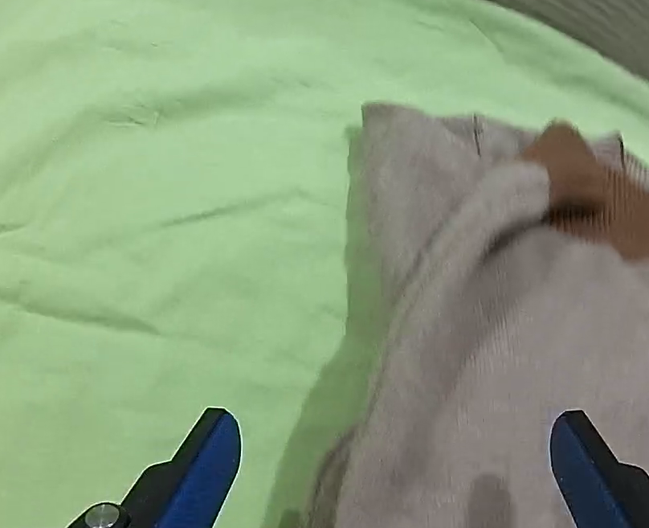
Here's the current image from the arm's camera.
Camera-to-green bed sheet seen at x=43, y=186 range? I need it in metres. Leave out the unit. 0.207
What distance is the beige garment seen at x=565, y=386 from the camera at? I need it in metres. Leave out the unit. 0.164
